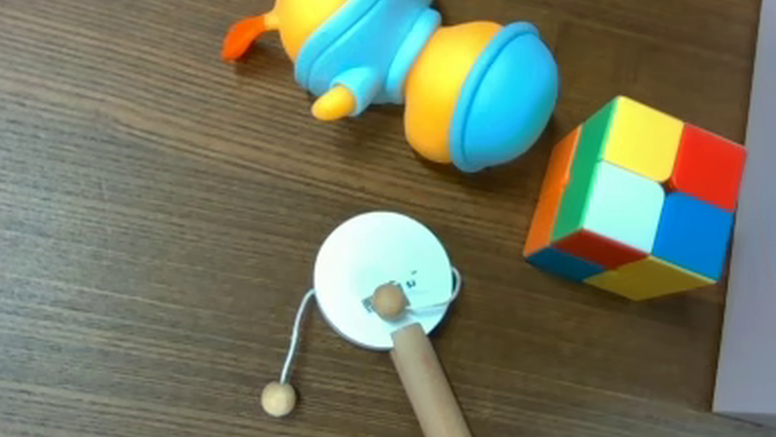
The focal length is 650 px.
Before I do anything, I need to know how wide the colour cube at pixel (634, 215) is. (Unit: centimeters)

About 6.5 centimeters.

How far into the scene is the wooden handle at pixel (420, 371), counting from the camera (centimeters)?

About 22.4 centimeters.

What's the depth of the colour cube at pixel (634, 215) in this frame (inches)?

About 8.2 inches.

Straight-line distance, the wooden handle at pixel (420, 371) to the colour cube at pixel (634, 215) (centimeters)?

About 8.7 centimeters.

